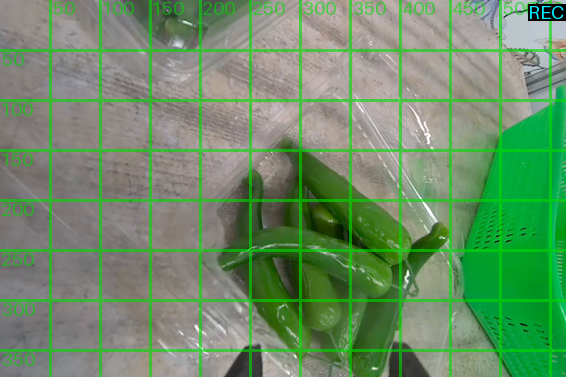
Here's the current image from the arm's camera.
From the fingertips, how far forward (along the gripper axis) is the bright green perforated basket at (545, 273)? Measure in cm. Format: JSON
{"estimate_cm": 13}
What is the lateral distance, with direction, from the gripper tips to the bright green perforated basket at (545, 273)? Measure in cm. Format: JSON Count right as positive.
{"right_cm": 17}
